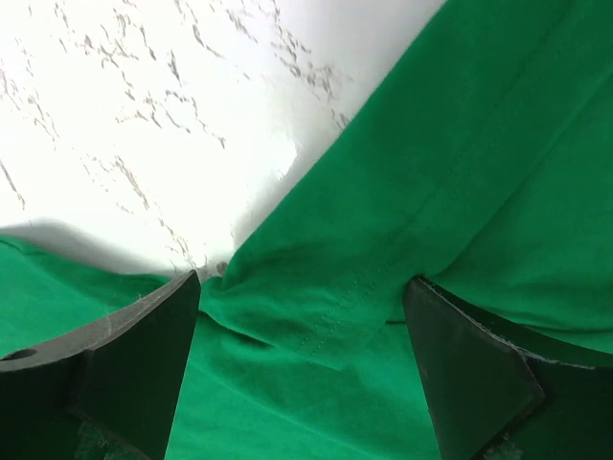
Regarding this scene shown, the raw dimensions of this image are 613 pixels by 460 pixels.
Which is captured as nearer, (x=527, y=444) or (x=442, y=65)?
(x=527, y=444)

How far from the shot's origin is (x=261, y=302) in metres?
0.16

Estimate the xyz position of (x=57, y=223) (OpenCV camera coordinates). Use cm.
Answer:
(-13.1, -0.4, 19.7)

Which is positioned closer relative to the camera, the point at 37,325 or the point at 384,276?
the point at 384,276

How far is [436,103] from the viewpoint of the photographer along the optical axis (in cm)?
12.1

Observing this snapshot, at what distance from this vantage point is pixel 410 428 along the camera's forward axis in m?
0.18

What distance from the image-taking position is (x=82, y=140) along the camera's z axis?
172mm

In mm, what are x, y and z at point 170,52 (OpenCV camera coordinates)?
(-52, -69, 144)

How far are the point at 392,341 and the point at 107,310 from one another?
143 millimetres

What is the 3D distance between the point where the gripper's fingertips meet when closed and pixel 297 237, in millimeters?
19

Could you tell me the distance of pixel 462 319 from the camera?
0.313 ft

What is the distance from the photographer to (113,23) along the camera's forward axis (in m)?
0.15

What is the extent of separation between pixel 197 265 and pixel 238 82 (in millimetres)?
87

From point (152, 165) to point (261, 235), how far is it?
0.193 ft

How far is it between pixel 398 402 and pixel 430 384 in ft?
0.21

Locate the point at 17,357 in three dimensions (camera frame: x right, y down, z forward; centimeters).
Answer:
(-5.6, 2.5, 7.2)

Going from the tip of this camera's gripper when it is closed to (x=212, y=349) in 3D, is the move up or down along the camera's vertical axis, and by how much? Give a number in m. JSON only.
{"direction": "down", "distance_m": 0.036}

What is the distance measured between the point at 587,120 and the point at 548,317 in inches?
2.77

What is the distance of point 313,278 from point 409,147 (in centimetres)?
6.5

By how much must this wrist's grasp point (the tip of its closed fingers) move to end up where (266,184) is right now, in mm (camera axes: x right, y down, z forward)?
(-14, -40, 5)

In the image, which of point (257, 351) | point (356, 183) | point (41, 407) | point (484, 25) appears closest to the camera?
point (41, 407)

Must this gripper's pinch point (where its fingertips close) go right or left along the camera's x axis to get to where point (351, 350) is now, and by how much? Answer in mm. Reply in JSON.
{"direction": "right", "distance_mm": 23}

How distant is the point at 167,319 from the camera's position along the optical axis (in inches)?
4.49

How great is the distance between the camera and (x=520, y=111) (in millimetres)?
116

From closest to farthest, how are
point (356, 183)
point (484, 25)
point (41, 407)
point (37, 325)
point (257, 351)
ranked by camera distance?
point (41, 407) → point (484, 25) → point (356, 183) → point (257, 351) → point (37, 325)

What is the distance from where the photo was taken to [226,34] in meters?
0.14
